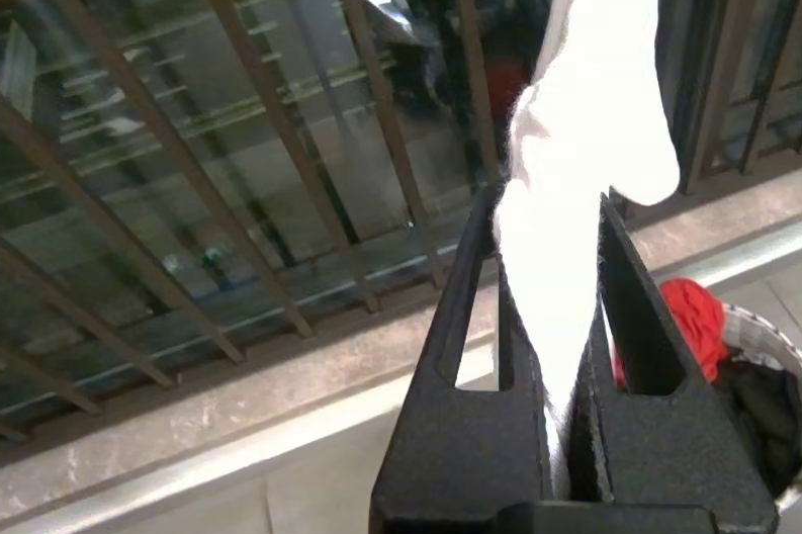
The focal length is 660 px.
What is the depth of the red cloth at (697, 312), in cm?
101.5
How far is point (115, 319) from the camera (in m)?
0.983
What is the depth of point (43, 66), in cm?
64.7
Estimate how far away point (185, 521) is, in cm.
126.0
